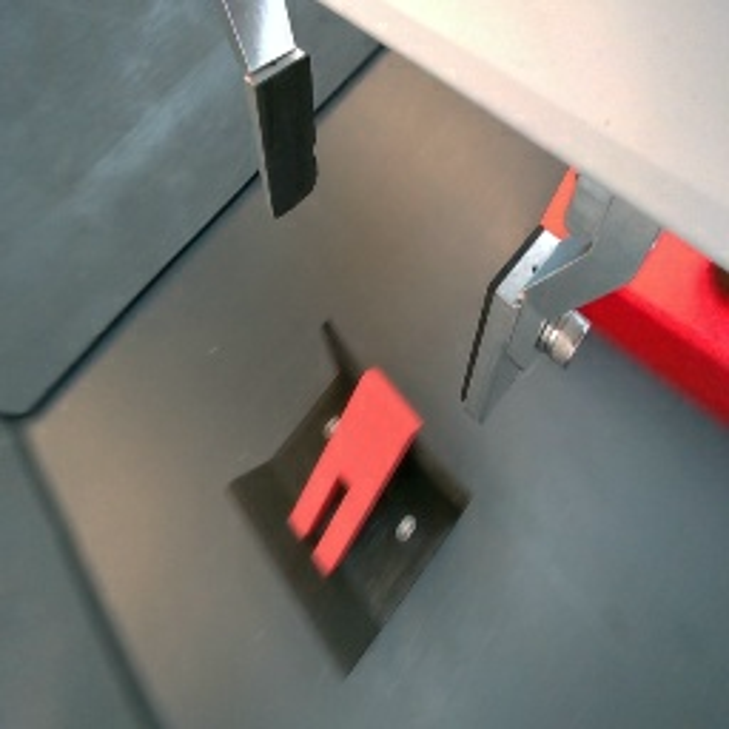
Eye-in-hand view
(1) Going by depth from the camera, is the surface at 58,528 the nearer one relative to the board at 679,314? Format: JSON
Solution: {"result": false}
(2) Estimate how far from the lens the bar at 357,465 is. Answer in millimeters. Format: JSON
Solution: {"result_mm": 275}
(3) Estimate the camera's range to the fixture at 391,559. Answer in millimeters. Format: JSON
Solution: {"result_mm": 304}
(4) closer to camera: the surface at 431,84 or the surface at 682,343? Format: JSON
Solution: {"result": "surface at 682,343"}
